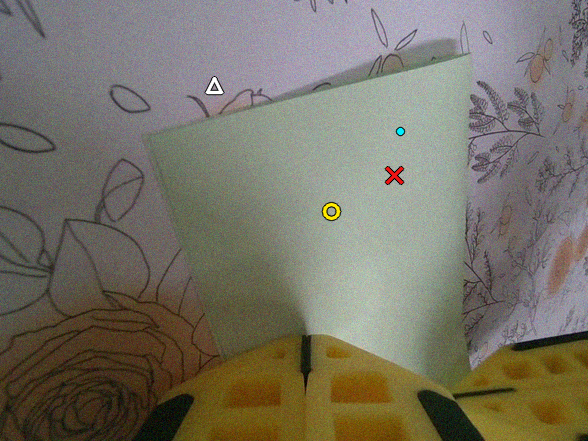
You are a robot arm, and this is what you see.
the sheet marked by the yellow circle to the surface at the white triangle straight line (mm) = 40
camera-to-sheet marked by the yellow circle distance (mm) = 88
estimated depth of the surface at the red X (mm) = 99
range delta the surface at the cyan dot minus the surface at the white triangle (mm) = 32
